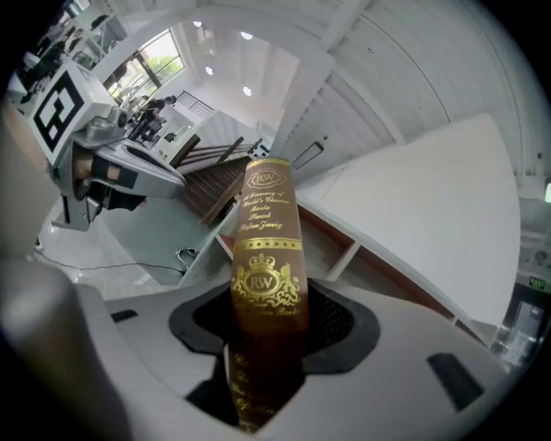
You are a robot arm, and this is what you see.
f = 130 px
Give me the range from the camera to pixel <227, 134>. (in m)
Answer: 3.360 meters
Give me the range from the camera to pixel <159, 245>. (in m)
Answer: 1.071 meters
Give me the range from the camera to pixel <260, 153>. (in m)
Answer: 7.639 meters
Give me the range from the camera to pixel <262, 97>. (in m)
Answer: 4.353 meters
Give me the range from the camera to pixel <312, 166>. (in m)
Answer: 2.927 meters
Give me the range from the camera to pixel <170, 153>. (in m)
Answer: 2.252 meters
